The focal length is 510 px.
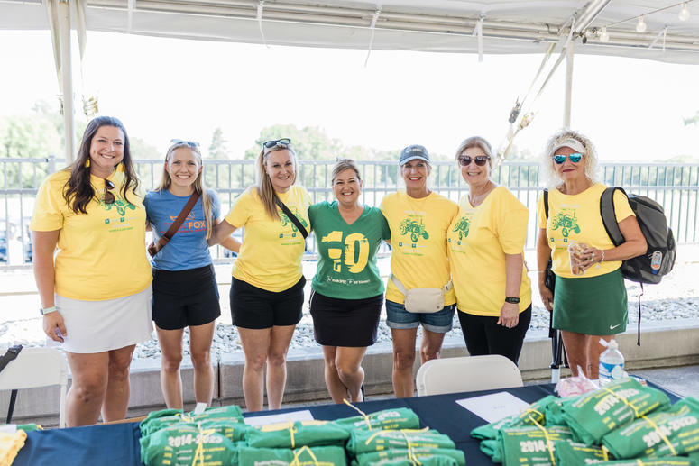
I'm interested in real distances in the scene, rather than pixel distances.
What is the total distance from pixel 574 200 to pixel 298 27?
2.03 meters

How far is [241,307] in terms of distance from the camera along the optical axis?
2740mm

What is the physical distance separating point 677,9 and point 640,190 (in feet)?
13.7

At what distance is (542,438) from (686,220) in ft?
25.2

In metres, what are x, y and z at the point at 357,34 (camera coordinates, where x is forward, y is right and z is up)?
(3.42, 0.05, 1.34)

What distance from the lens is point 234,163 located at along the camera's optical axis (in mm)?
5754

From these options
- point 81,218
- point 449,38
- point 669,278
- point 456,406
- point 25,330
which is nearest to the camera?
point 456,406

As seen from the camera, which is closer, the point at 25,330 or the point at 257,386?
the point at 257,386

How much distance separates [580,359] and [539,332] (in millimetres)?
1342

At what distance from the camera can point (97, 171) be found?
2418 millimetres

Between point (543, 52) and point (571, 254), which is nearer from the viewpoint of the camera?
point (571, 254)

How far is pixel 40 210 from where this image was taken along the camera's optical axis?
2266 millimetres

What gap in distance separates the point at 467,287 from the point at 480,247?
8.3 inches

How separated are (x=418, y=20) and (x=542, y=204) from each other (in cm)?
151

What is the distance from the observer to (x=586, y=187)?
265cm

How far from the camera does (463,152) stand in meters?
2.61

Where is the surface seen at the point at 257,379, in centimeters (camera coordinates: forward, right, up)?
(282, -51, -82)

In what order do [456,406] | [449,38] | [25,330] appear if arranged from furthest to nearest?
[25,330]
[449,38]
[456,406]

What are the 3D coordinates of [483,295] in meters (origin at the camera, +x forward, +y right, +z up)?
(2.54, 0.67, -0.31)

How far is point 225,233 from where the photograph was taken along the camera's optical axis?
111 inches

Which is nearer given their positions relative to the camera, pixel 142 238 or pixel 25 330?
pixel 142 238

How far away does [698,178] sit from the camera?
727cm

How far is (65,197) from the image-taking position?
2283 mm
